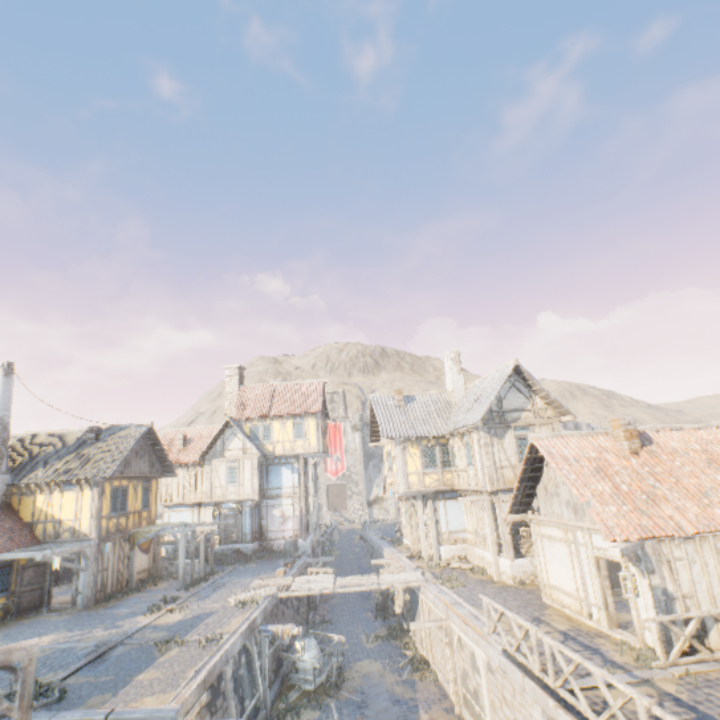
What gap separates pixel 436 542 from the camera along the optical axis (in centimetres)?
2360

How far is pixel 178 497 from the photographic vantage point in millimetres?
32165

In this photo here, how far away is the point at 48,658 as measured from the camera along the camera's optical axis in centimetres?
1349

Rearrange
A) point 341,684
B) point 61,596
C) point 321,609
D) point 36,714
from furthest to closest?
1. point 321,609
2. point 61,596
3. point 341,684
4. point 36,714

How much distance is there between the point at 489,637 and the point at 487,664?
978 mm

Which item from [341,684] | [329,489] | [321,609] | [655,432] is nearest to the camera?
[655,432]

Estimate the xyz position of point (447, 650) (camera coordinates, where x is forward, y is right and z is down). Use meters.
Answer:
(16.12, 3.32, 11.18)

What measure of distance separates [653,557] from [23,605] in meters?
25.0

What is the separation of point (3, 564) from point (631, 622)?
82.1 ft

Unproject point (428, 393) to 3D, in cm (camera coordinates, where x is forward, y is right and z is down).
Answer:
(2747, 441, 229)

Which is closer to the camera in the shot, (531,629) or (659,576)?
(531,629)

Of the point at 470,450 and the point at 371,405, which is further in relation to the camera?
the point at 371,405

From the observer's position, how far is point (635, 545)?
11132mm

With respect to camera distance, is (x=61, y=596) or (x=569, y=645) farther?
(x=61, y=596)

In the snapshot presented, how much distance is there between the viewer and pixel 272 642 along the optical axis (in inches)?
621

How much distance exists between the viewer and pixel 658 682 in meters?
9.86

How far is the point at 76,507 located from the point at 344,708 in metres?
15.4

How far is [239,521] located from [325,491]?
35.6 m

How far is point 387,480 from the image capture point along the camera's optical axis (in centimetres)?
2696

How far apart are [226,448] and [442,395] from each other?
16597mm

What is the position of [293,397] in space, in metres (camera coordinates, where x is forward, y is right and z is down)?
(33.69, -5.34, 3.15)

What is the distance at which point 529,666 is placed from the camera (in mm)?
10581

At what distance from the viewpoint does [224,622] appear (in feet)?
52.4
